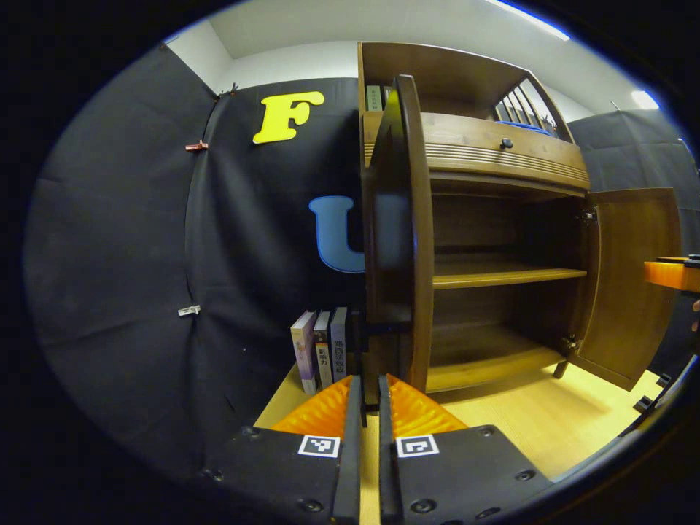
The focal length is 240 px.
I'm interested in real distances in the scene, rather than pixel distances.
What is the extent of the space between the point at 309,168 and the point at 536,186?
0.739 m

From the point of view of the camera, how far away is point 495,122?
1.149 feet

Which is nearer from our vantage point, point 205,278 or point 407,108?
point 407,108

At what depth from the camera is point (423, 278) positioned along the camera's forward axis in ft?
0.393

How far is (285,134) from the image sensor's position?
2.582 ft

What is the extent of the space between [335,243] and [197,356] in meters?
0.790

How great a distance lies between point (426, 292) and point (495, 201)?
0.766 m

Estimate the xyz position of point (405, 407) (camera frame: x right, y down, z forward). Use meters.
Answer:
(0.023, 0.072, 0.081)

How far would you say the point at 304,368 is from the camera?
58.9 cm

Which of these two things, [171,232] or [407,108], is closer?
[407,108]

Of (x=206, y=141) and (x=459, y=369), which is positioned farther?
(x=206, y=141)

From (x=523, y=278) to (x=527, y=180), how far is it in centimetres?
24.1

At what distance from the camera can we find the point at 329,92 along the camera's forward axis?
778mm

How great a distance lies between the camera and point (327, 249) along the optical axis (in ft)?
2.726

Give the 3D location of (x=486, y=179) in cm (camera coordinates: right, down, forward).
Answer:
(26.5, -19.0, 37.5)

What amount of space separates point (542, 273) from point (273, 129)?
3.546 feet

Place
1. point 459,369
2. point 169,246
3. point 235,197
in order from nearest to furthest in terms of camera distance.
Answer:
point 459,369, point 169,246, point 235,197

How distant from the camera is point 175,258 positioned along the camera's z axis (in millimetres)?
692

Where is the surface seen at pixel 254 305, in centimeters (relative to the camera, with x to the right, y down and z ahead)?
(-38.2, 19.0, 86.4)

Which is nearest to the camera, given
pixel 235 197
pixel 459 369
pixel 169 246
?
pixel 459 369

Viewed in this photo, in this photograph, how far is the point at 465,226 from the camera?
69.2 cm

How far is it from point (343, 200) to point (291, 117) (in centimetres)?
49.5

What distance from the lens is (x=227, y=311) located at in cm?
84.6
